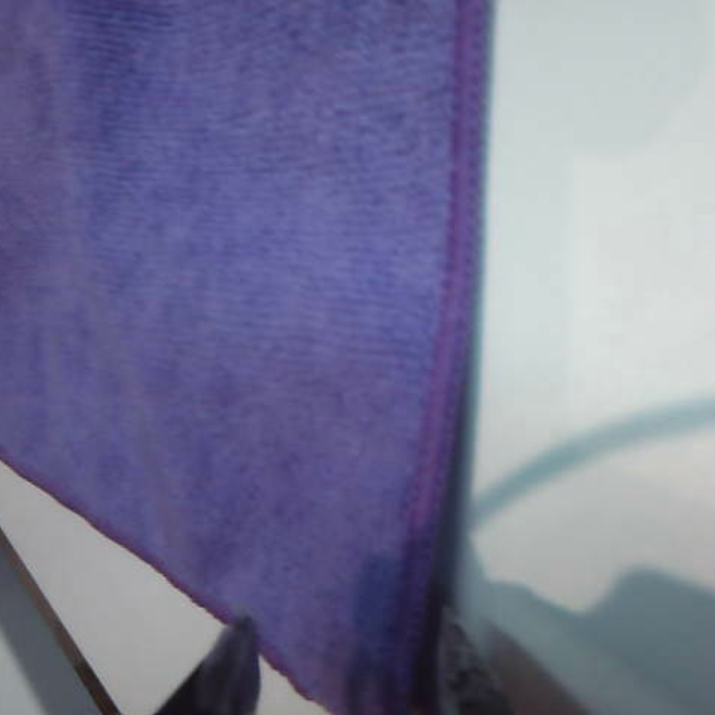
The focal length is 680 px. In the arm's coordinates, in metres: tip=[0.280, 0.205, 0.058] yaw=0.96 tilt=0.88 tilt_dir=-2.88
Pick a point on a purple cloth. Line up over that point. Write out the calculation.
Purple cloth: pixel (216, 200)
Spot straight below the gripper: (475, 571)
Gap right in the picture ≈ -0.067 m
Gap up in the picture ≈ 0.070 m
Picture right, in the arm's axes = (cos(yaw), sin(yaw)) = (cos(0.96), sin(0.96)) = (0.574, 0.819)
Picture up, in the arm's axes = (-sin(yaw), cos(yaw)) = (-0.819, 0.574)
Move = gap right * picture right + gap up * picture up = -0.067 * (0.574, 0.819) + 0.070 * (-0.819, 0.574) = (-0.096, -0.015) m
Goal = tip + move = (0.280, 0.205) + (-0.096, -0.015) = (0.184, 0.190) m
Distance to move = sqrt((-0.096)^2 + (-0.015)^2) = 0.097 m
Lined up to begin with (within 0.02 m)? 0.097 >= 0.02, so no
